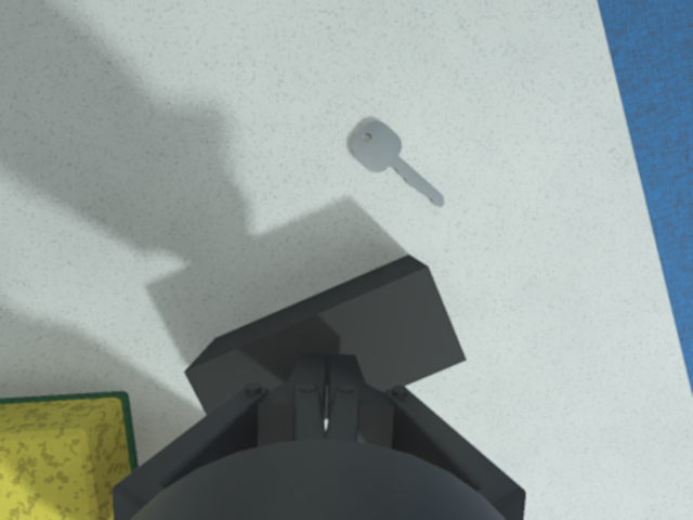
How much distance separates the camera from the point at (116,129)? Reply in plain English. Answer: From the lens, the point at (116,129) is about 17.4 centimetres away.
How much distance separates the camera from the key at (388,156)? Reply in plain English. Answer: From the lens, the key at (388,156) is about 17.6 centimetres away.
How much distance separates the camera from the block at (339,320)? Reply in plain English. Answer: From the lens, the block at (339,320) is about 14.8 centimetres away.
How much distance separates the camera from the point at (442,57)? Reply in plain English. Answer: From the lens, the point at (442,57) is about 17.4 centimetres away.
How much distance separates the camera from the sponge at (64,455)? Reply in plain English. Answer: From the lens, the sponge at (64,455) is about 15.6 centimetres away.
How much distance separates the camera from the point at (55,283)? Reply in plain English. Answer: From the lens, the point at (55,283) is about 18.3 centimetres away.
